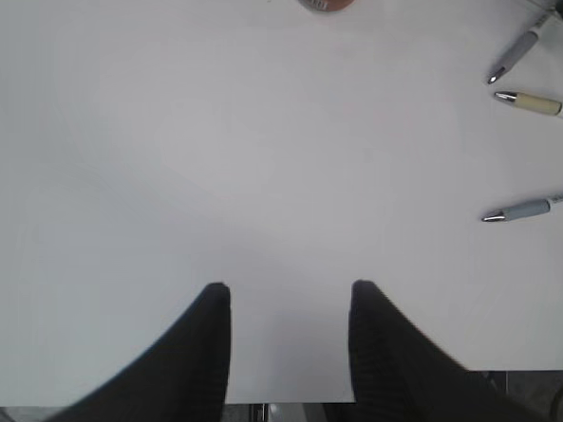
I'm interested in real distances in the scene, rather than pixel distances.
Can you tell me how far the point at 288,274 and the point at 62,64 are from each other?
9.62 inches

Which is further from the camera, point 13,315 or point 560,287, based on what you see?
point 560,287

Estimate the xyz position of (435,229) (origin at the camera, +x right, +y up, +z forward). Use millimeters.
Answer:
(128, -15, 391)

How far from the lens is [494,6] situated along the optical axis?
1.277ft

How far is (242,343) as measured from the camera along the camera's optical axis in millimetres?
383

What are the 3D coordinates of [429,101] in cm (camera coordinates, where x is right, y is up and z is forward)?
(12.3, 9.1, 38.7)

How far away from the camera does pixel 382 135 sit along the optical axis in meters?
0.39

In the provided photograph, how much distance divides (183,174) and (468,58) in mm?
255

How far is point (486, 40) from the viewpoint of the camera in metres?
0.39

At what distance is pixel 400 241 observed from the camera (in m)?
0.39

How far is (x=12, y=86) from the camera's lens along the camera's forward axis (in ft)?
1.19

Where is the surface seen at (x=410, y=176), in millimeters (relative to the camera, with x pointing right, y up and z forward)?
(107, 29, 388)

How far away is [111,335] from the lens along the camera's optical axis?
0.38m

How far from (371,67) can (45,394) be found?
369mm

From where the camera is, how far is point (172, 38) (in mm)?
371

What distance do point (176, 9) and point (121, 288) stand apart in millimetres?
227

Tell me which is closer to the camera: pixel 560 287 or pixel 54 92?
pixel 54 92

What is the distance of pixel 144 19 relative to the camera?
1.212 ft

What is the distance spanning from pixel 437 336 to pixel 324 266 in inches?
4.35

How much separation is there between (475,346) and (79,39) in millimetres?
406
